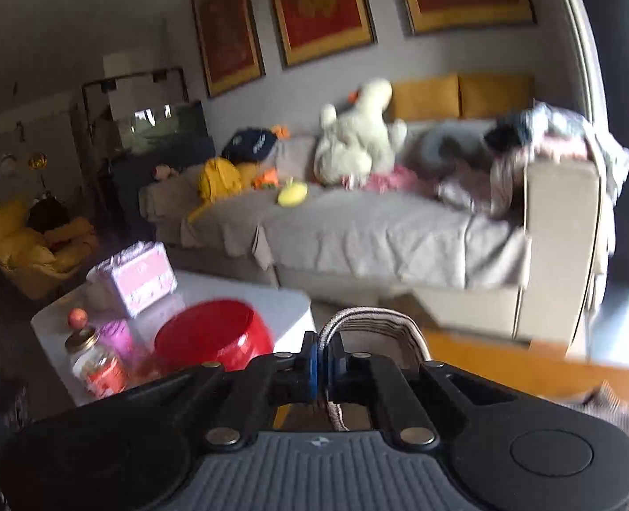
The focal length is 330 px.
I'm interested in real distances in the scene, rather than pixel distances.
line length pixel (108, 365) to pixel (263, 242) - 1.00 m.
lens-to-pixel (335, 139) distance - 1.67 m.
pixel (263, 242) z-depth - 1.50 m.
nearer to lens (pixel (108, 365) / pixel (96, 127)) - Pixel (108, 365).
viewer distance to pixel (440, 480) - 0.04 m.
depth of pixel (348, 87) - 1.81 m.
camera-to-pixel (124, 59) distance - 2.54 m.
